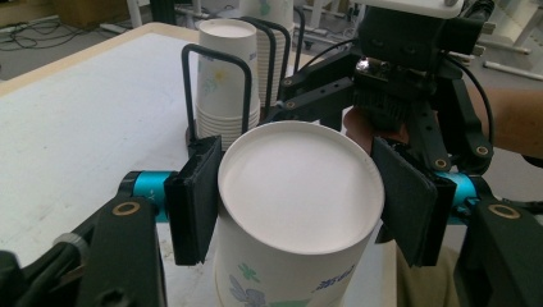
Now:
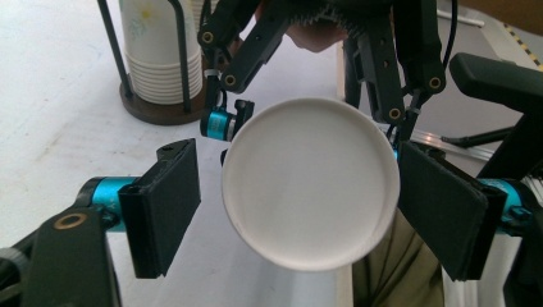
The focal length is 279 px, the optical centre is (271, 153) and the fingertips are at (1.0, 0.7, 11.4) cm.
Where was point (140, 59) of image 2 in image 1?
[207, 111]
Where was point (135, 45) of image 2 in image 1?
[205, 100]
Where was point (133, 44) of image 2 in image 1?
[204, 98]
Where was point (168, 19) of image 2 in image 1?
[237, 81]
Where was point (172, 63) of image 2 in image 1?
[235, 116]
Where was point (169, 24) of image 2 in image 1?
[237, 85]
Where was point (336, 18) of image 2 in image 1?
[385, 103]
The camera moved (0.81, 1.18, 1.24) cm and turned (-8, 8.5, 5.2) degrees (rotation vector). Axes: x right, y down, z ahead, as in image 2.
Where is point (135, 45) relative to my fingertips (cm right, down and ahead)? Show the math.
Same point in image 1: (205, 100)
Lens distortion: small
With the camera's turn undone = (205, 100) rotated by (8, -8.5, -5.2) degrees = (149, 63)
Shift in y = 63 - 45 = 18 px
Pixels from centre = 63 - 153 = -90 px
Depth = (focal length * move down - pixels from centre * move ahead) / shift = (279 * 1.18 - (-90) * 1.24) / 18 = (329.22 - (-111.6)) / 18 = 440.82 / 18 = 24.5 cm
Right of the camera ≈ -12.1 cm
Down from the camera ≈ -9.6 cm
From the fingertips = (right, down, depth) - fingertips = (-12.1, -9.6, 24.5) - (1.0, 0.7, 11.4) = (-13.1, -10.3, 13.1) cm
Between the fingers? no
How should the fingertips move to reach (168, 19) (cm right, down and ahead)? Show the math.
Same point in image 1: (237, 81)
Lens distortion: small
With the camera's turn undone = (237, 81) rotated by (8, -8.5, -5.2) degrees = (182, 40)
Shift in y = 40 - 19 = 21 px
Pixels from centre = 40 - 153 = -113 px
Depth = (focal length * move down - pixels from centre * move ahead) / shift = (279 * 1.18 - (-113) * 1.24) / 21 = (329.22 - (-140.12)) / 21 = 469.34 / 21 = 22.3 cm
Right of the camera = (x - centre x) * depth / focal length = (168 - 271) * 22.3 / 279 = -8.2 cm
Down from the camera = (y - centre y) * depth / focal length = (19 - 153) * 22.3 / 279 = -10.7 cm
From the fingertips = (right, down, depth) - fingertips = (-8.2, -10.7, 22.3) - (1.0, 0.7, 11.4) = (-9.2, -11.4, 10.9) cm
Between the fingers? no
